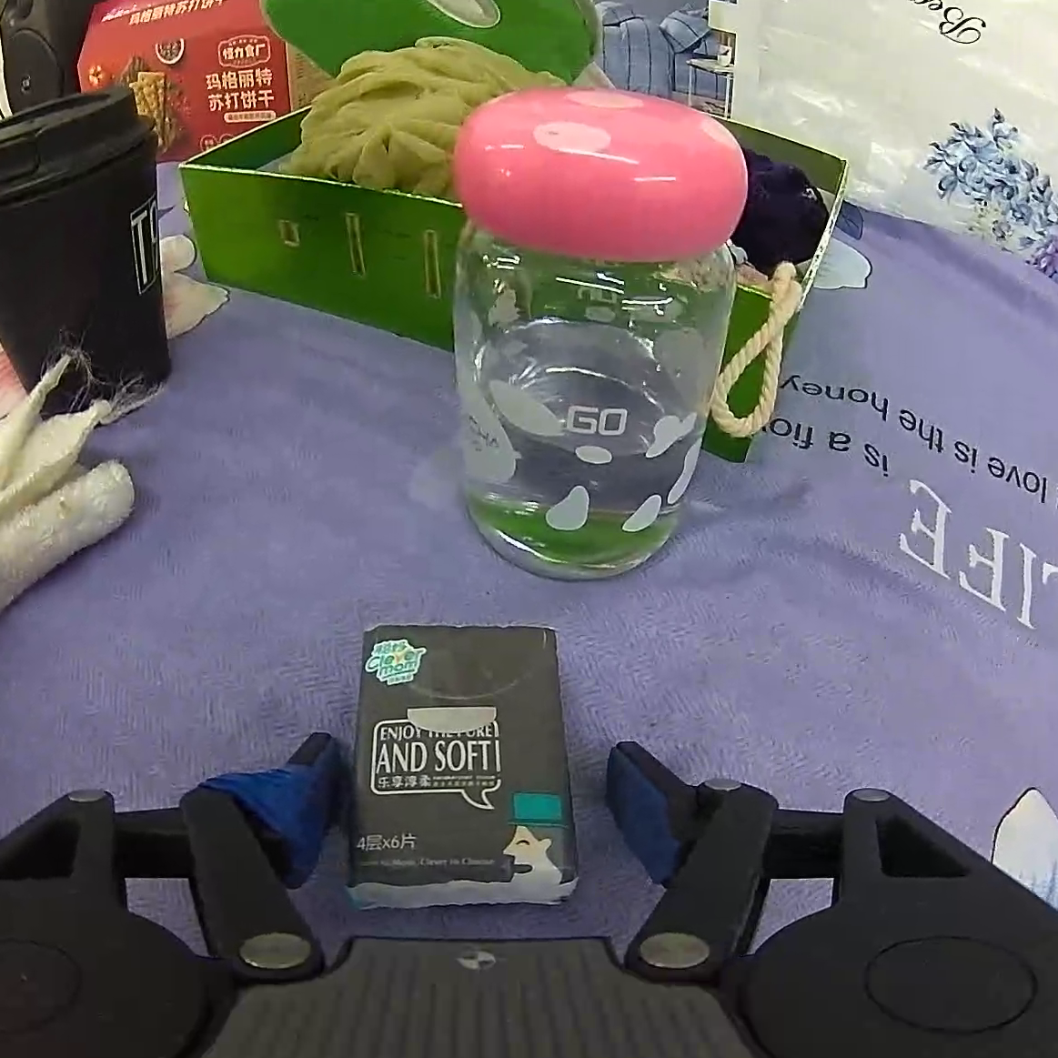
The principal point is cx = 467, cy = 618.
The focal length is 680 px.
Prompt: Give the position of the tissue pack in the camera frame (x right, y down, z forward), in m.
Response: -0.003, 0.036, 0.134

